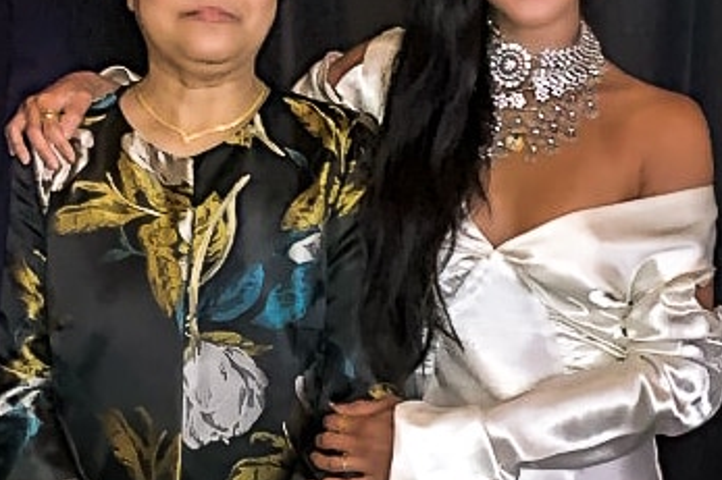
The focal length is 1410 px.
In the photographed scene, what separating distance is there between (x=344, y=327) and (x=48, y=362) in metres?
0.29

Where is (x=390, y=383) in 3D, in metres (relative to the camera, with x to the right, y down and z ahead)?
(0.03, 0.14, 1.44)

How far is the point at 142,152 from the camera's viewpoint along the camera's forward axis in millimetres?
1347

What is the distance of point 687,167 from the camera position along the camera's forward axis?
4.81 ft

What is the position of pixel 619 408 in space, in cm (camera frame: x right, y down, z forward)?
(24, 16, 138)

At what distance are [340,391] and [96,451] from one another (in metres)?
0.24

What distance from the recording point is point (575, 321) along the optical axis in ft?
4.72

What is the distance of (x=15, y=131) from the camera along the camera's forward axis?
138 centimetres

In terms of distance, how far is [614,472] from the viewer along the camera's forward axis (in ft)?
4.88

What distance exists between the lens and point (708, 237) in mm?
1476

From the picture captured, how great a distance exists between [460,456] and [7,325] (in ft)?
1.50

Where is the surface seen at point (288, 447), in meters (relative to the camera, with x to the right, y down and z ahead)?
(-0.07, 0.20, 1.37)

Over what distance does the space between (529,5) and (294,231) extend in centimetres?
34

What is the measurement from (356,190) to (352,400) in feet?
0.67

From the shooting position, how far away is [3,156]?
1389 mm

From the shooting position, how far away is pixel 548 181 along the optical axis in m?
1.46

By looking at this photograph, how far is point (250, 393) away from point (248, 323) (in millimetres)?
68

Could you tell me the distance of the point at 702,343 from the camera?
1429 mm
